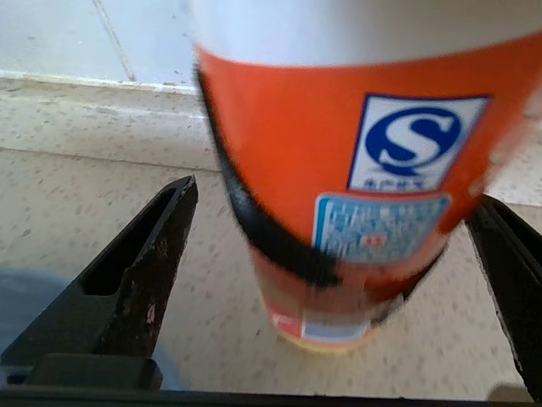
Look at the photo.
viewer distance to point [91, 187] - 21 cm
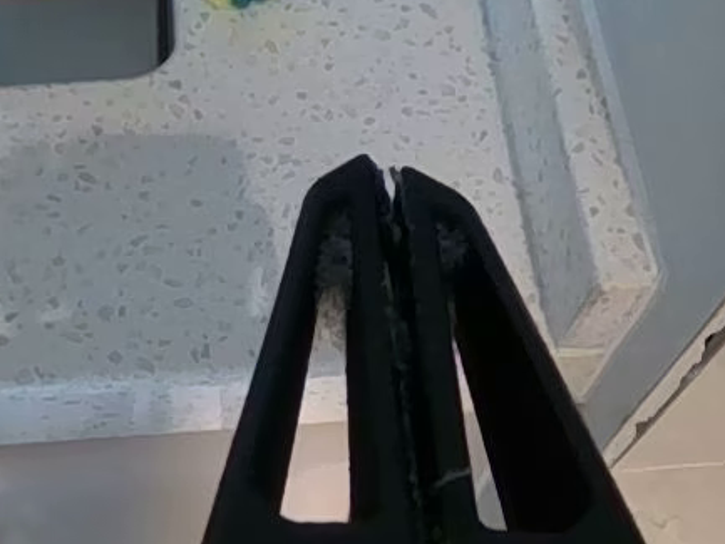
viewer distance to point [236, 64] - 32 cm
